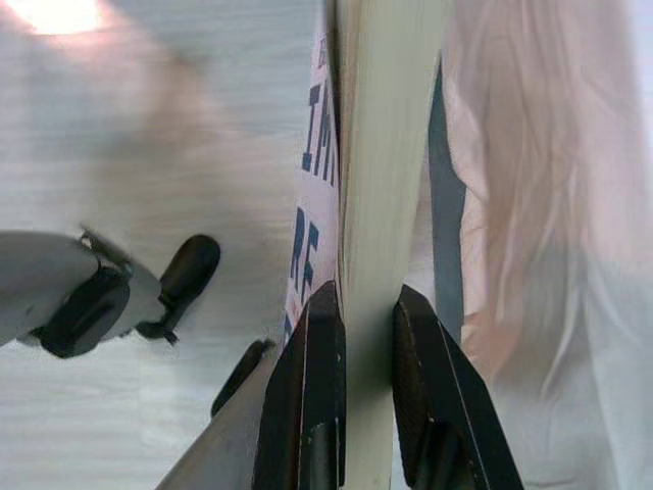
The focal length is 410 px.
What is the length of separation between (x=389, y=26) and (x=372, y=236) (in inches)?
1.52

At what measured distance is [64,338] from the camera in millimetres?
323

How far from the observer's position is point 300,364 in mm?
73

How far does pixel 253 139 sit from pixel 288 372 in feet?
2.063

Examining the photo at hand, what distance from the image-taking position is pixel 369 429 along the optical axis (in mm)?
92

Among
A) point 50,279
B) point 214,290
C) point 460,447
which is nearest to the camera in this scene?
point 460,447

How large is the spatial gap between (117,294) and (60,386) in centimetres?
45.7

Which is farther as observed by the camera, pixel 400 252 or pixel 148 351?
pixel 148 351

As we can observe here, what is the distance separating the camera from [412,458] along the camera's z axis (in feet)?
0.235

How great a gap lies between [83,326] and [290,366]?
0.314 metres

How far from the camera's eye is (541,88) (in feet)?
1.156

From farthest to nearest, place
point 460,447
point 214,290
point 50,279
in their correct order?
point 214,290
point 50,279
point 460,447

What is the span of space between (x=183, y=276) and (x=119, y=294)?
0.275 metres

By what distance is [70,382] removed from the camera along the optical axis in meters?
0.681

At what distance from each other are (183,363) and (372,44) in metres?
0.682

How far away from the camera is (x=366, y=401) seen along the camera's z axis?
90 mm

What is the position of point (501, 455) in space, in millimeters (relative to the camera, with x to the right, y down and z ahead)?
(27, 33, 62)

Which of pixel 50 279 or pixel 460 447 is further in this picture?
pixel 50 279

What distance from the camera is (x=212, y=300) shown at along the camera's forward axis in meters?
0.659

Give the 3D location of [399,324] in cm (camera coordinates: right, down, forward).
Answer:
(1.6, 1.8, 8.6)

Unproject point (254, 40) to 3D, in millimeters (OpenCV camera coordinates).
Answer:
(-115, -329, 680)

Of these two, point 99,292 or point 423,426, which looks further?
point 99,292

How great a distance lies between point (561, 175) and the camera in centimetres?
33.4
